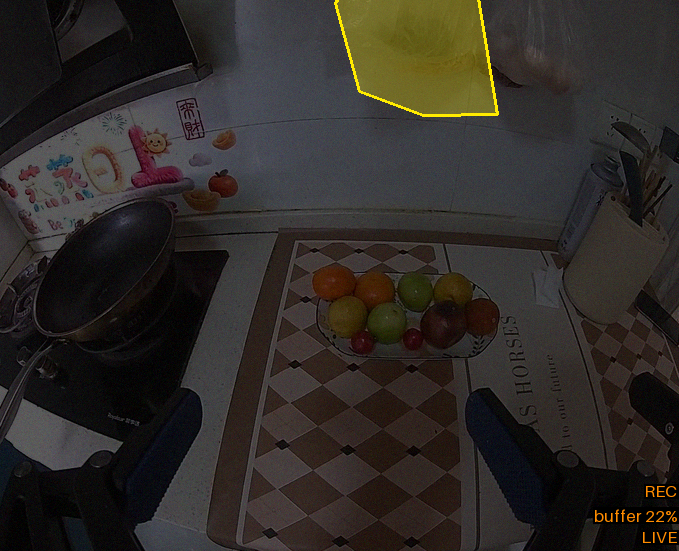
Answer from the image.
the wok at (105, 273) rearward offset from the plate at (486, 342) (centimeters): 8
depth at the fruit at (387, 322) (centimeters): 42
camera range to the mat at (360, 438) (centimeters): 37
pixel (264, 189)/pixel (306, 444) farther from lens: pixel (264, 189)
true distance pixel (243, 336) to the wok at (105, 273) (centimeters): 32
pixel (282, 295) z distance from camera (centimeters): 54
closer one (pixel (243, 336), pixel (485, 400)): pixel (485, 400)
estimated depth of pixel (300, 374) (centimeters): 44
